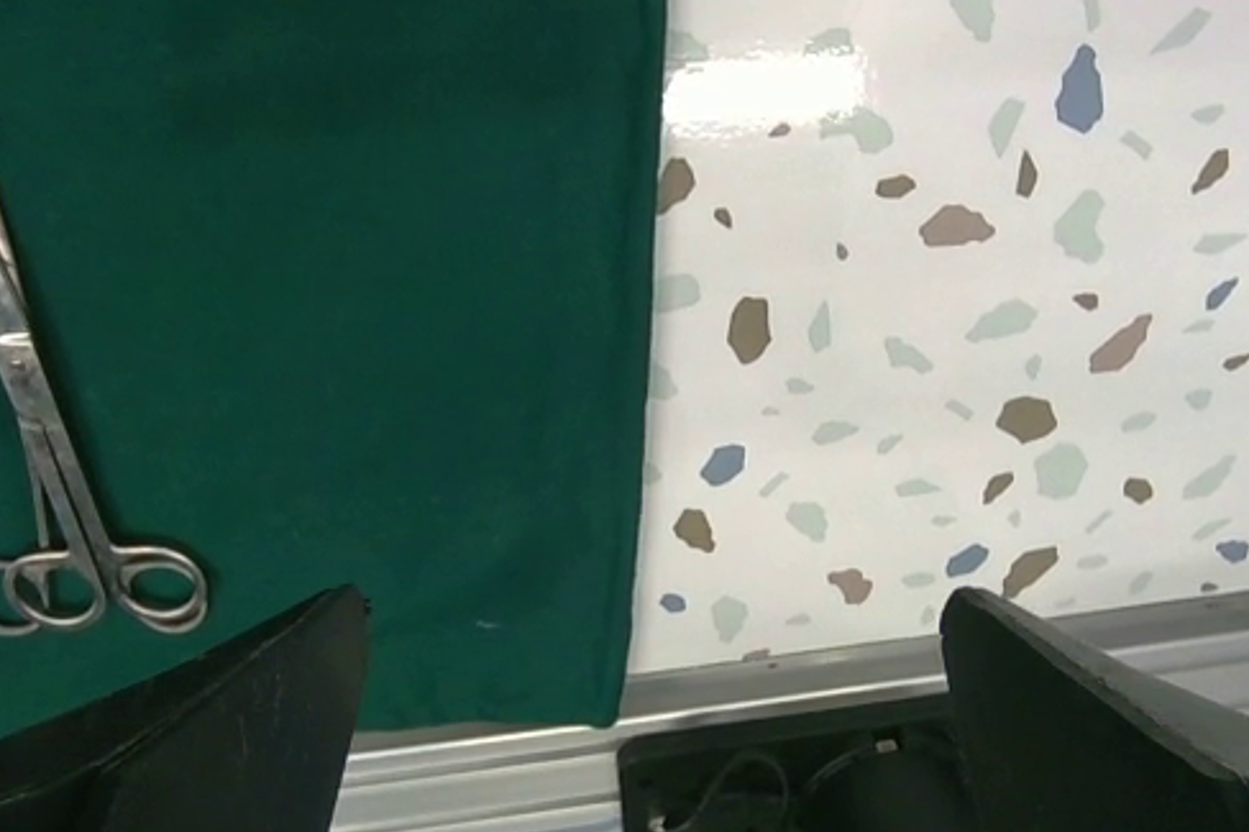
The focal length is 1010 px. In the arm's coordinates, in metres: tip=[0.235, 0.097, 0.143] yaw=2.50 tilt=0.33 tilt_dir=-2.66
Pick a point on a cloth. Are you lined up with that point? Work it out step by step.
Cloth: at (310, 129)
Spot straight below the gripper: (582, 278)
Error right in the picture: about -0.061 m
Error up in the picture: about 0.040 m
Picture right, in the arm's axes = (cos(yaw), sin(yaw)) = (cos(2.50), sin(2.50)) = (-0.801, 0.598)
Picture up, in the arm's axes = (-sin(yaw), cos(yaw)) = (-0.598, -0.801)
Move = error right * picture right + error up * picture up = -0.061 * (-0.801, 0.598) + 0.040 * (-0.598, -0.801) = (0.025, -0.069) m
Target = tip + move = (0.235, 0.097) + (0.025, -0.069) = (0.260, 0.028) m
Distance to move = sqrt(0.025^2 + (-0.069)^2) = 0.073 m
Lined up (within 0.02 m)? 0.073 >= 0.02, so no
